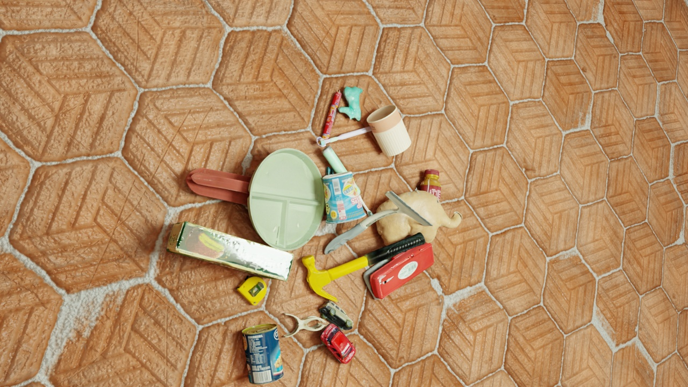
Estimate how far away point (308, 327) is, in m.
1.113
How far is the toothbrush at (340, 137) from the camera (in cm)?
123.3
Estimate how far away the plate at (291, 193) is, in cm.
110.7
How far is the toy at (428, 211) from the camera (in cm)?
125.1
